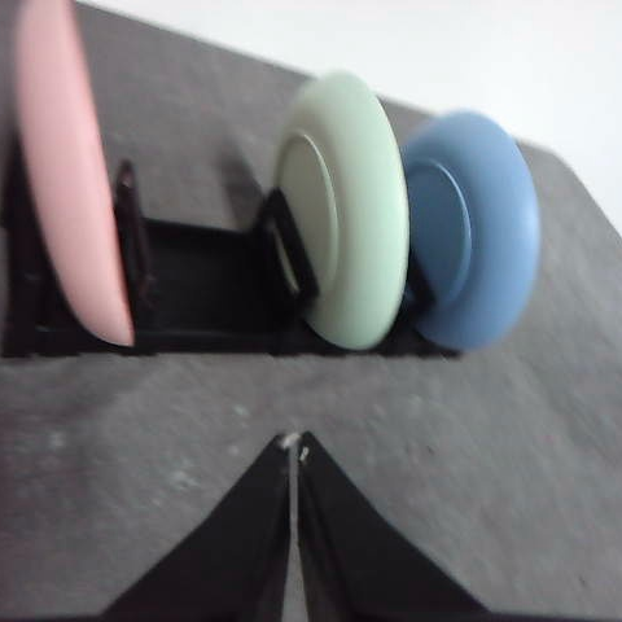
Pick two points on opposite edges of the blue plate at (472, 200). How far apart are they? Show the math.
Physical size ≈ 17.4 cm
Edges: (464, 113), (484, 344)
Apparent size = √((484 − 464)² + (344 − 113)²) = 232 px
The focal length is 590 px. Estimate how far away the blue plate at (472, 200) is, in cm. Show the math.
Depth = focal length × physical size / apparent size = 590 × 17.4 / 232 = 44.2 cm
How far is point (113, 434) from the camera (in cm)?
36.3
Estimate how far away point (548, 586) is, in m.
0.464
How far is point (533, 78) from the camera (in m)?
0.912
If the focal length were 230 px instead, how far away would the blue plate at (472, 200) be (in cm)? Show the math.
Depth = focal length × physical size / apparent size = 230 × 17.4 / 232 = 17.2 cm
